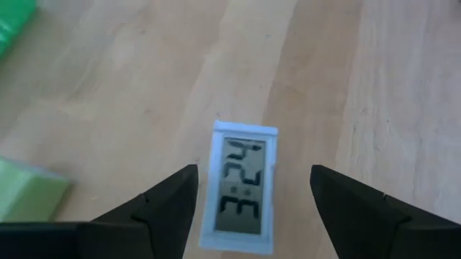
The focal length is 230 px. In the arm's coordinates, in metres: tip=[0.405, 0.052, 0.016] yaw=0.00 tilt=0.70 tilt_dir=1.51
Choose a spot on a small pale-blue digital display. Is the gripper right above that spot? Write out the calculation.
Small pale-blue digital display: pixel (243, 188)
Where the gripper would land: (253, 173)
Offset right in the image ≈ -0.005 m
Offset up in the image ≈ -0.007 m
Image right, in the arm's axes = (cos(yaw), sin(yaw)) = (cos(0.00), sin(0.00)) = (1.000, 0.000)
Image up, in the arm's axes = (-sin(yaw), cos(yaw)) = (0.000, 1.000)
Move = offset right * image right + offset up * image up = -0.005 * (1.000, 0.000) + (-0.007) * (0.000, 1.000) = (-0.005, -0.007) m
Target = tip + move = (0.405, 0.052) + (-0.005, -0.007) = (0.400, 0.045) m
Distance to move = sqrt((-0.005)^2 + (-0.007)^2) = 0.009 m
Lined up (within 0.02 m)? 0.009 < 0.02, so yes
